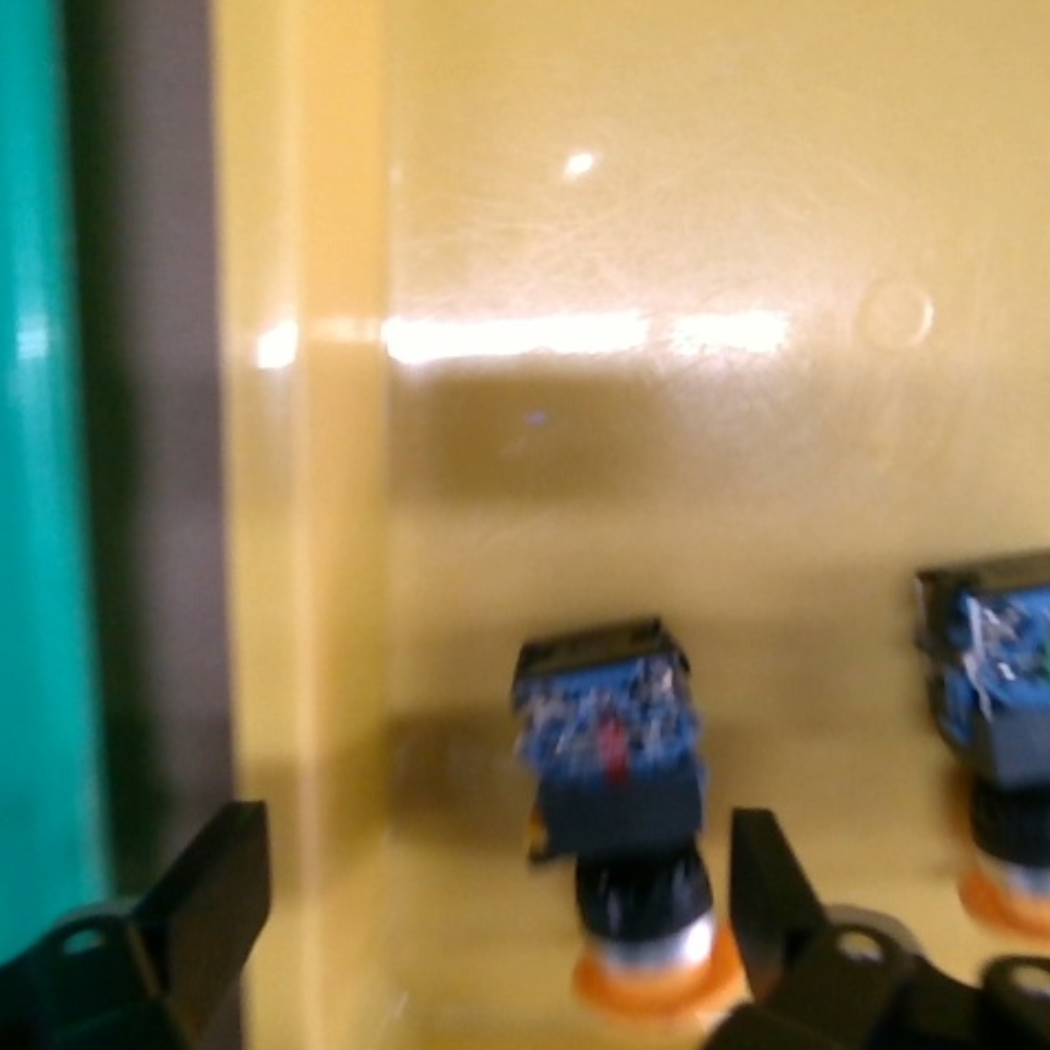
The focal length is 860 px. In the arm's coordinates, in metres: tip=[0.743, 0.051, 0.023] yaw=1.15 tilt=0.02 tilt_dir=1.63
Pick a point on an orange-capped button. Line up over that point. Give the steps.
Orange-capped button: pixel (615, 756)
Where the gripper would land: (512, 765)
Gap right in the picture ≈ 0.022 m
Gap up in the picture ≈ 0.012 m
Picture right, in the arm's axes = (cos(yaw), sin(yaw)) = (cos(1.15), sin(1.15)) = (0.408, 0.913)
Picture up, in the arm's axes = (-sin(yaw), cos(yaw)) = (-0.913, 0.408)
Move = gap right * picture right + gap up * picture up = 0.022 * (0.408, 0.913) + 0.012 * (-0.913, 0.408) = (-0.002, 0.025) m
Target = tip + move = (0.743, 0.051) + (-0.002, 0.025) = (0.741, 0.076) m
Distance to move = sqrt((-0.002)^2 + 0.025^2) = 0.025 m
Lined up to begin with (within 0.02 m)? 0.025 >= 0.02, so no
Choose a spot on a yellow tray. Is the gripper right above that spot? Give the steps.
Yellow tray: pixel (736, 212)
Where the gripper would land: (512, 765)
Gap right in the picture ≈ 0.049 m
Gap up in the picture ≈ 0.123 m
Picture right, in the arm's axes = (cos(yaw), sin(yaw)) = (cos(1.15), sin(1.15)) = (0.408, 0.913)
Picture up, in the arm's axes = (-sin(yaw), cos(yaw)) = (-0.913, 0.408)
Move = gap right * picture right + gap up * picture up = 0.049 * (0.408, 0.913) + 0.123 * (-0.913, 0.408) = (-0.092, 0.095) m
Target = tip + move = (0.743, 0.051) + (-0.092, 0.095) = (0.651, 0.146) m
Distance to move = sqrt((-0.092)^2 + 0.095^2) = 0.132 m
Lined up (within 0.02 m)? 0.132 >= 0.02, so no
